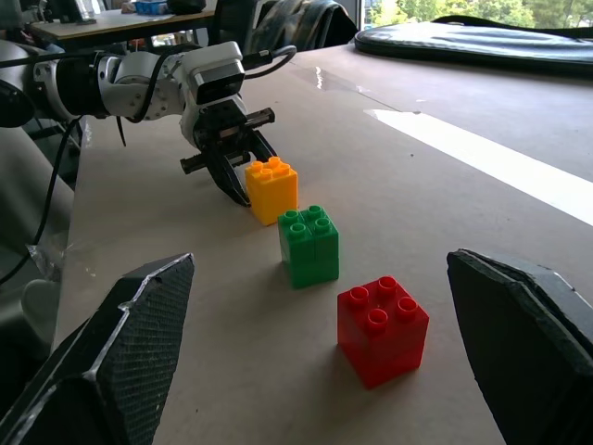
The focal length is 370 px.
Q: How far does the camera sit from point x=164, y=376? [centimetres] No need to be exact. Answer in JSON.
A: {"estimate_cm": 8}
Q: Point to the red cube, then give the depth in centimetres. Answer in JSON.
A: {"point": [383, 329], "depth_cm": 16}
